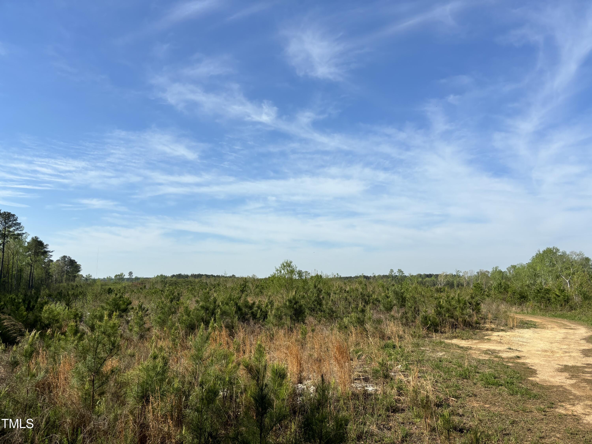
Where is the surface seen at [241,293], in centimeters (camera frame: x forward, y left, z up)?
(2005, 338, -442)

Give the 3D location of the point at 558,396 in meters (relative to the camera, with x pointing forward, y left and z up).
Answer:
(6.32, -5.12, -3.42)

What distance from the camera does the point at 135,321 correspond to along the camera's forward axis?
31.9 ft

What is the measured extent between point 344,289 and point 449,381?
13008mm

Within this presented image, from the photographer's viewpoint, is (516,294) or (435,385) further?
(516,294)

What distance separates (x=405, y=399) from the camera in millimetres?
5934

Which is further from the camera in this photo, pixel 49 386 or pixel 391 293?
pixel 391 293

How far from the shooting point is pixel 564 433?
4820 mm

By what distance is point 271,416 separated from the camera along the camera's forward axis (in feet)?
10.7

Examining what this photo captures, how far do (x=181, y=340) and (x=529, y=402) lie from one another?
803 cm

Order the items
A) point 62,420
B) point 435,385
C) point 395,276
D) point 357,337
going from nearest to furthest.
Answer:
point 62,420 → point 435,385 → point 357,337 → point 395,276

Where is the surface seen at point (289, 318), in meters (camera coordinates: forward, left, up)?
(11.92, 0.23, -3.55)

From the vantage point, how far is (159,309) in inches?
468

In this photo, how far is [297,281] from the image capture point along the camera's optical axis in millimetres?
20641

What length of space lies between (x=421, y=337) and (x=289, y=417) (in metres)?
9.55

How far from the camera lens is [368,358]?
8266 mm

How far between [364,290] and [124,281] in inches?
2137

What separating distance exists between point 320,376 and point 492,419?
2904 millimetres

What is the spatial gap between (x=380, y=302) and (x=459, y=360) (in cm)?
709

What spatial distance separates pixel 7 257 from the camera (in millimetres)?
51688

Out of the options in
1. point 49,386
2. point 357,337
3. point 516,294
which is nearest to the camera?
point 49,386

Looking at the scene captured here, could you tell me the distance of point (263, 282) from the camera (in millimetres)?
27031

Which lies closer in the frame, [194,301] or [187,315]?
[187,315]
